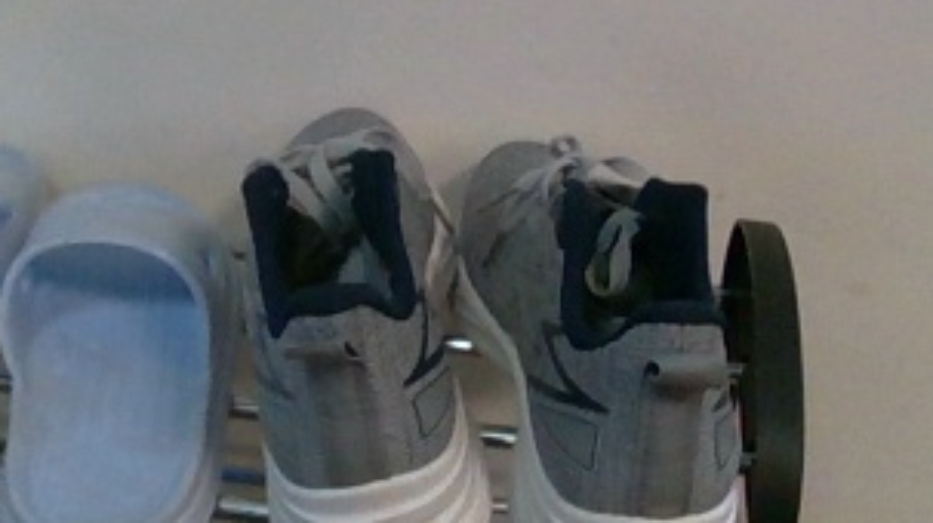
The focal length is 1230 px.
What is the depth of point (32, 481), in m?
0.464
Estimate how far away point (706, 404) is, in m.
0.381
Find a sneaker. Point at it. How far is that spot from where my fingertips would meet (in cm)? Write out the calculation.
Where the fingertips would meet: pixel (500, 520), depth ≈ 10.0 cm
Sneaker: pixel (380, 499), depth ≈ 42.4 cm
Forward = object depth - fingertip depth = 42.4 - 10.0 = 32.4 cm
Right of the fingertips ≈ -1.6 cm
Down from the fingertips ≈ 6.6 cm
Total distance = √(forward² + right² + down²) = √(32.4² + (-1.6)² + 6.6²) = 33.1 cm
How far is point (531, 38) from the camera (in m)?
0.525
